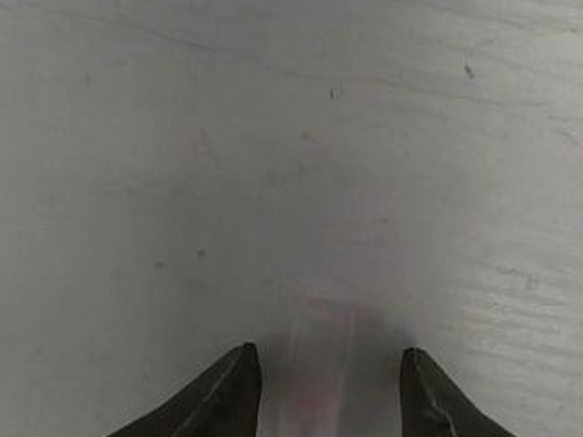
| viewer distance to the small blurred pale-pink cap near <318, 403> (millimeters) | 150 |
| the point at <130, 406> z distance from camera (millimeters) | 154 |
| the point at <402, 35> distance from viewpoint (millimeters) | 130 |
| camera depth of the point at <388, 167> (millimeters) | 136 |
